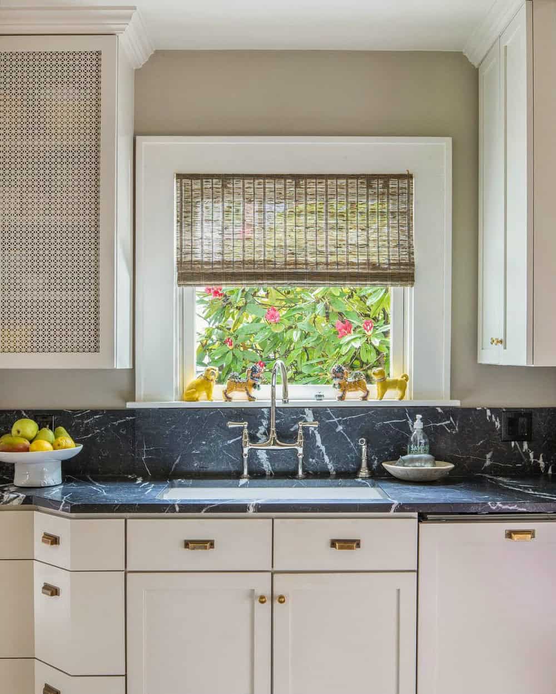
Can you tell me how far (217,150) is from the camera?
2492 mm

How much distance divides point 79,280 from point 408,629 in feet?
5.31

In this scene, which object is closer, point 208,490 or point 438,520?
point 438,520

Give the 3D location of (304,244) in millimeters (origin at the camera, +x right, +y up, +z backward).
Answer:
(107, 419, -2494)

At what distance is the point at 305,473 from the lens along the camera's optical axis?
2461 mm

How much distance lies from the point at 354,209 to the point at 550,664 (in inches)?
68.9

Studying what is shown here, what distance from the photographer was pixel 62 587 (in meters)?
1.94

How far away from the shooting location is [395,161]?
250 centimetres

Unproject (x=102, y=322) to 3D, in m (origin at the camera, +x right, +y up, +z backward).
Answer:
(-0.63, 0.09, -2.22)

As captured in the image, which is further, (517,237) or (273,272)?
(273,272)

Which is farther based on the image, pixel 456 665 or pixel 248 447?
pixel 248 447

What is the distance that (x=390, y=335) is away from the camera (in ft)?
8.40

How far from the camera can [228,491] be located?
7.47 feet

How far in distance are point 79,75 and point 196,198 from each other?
0.61 metres

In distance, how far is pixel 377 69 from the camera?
8.21 feet

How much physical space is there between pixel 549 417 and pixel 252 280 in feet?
4.34

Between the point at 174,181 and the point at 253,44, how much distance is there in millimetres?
627

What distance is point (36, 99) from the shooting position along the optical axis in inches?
87.2

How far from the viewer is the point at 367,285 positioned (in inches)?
98.3

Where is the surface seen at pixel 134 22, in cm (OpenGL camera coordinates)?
(-52, 117, -221)

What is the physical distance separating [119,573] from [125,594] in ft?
0.22
